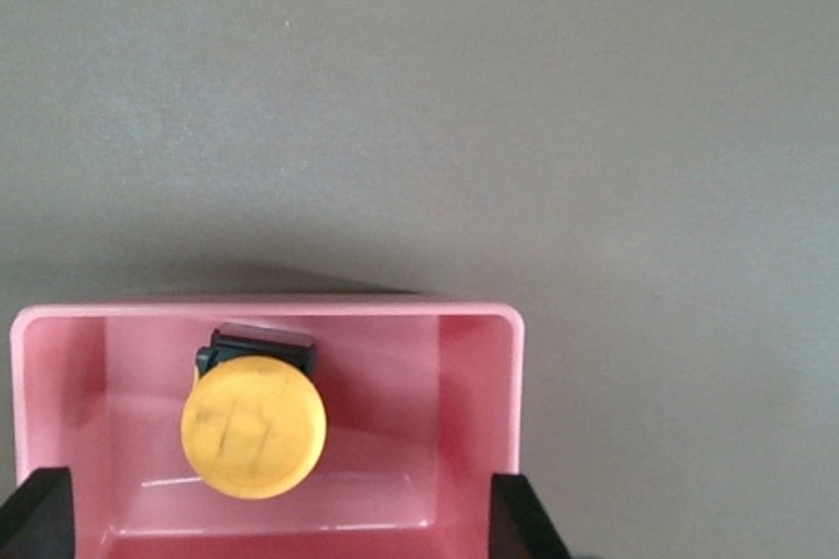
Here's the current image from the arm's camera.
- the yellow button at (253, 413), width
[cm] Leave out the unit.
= 3.8
